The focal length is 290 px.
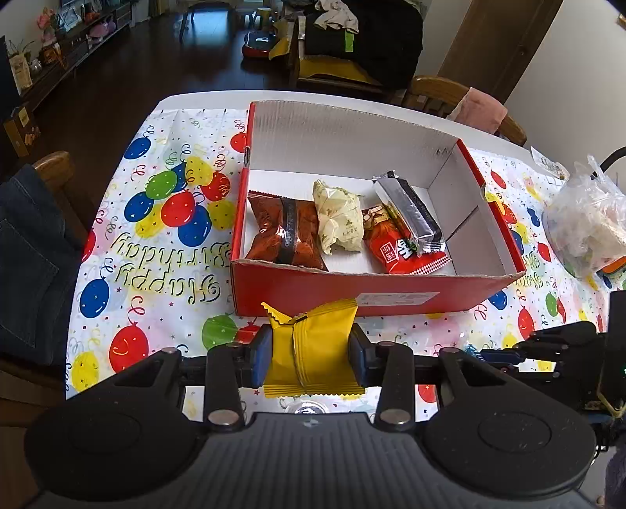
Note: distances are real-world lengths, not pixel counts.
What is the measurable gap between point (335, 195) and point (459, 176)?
0.609 feet

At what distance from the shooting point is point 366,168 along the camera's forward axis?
38.9 centimetres

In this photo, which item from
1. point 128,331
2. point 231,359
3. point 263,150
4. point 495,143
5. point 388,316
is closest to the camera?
point 231,359

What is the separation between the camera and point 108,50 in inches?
79.08

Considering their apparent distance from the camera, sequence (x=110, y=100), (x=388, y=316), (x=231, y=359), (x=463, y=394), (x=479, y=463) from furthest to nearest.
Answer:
(x=110, y=100) → (x=388, y=316) → (x=231, y=359) → (x=463, y=394) → (x=479, y=463)

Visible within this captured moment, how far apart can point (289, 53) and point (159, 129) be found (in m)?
1.714

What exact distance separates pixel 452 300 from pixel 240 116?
0.417 meters

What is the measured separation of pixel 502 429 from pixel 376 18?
6.654 ft

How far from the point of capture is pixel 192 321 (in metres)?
0.264

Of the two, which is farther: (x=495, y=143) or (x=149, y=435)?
(x=495, y=143)

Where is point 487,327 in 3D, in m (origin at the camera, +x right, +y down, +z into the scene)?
(0.230, 0.087, 0.322)

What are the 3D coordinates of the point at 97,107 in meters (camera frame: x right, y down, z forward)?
(-1.542, -1.114, 1.482)

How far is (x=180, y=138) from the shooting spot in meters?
0.370

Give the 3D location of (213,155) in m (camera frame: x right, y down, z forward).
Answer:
(-0.137, -0.149, 0.381)

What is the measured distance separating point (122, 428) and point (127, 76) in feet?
9.011

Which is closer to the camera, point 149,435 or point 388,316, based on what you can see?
point 149,435

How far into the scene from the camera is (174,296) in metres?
0.273

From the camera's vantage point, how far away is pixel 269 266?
0.188 m

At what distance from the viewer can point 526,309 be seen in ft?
1.151

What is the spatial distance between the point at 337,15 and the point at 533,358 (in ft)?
6.266

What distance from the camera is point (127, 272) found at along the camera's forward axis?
27.3 cm

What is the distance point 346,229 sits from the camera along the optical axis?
0.299 metres

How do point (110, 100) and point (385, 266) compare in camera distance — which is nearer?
point (385, 266)
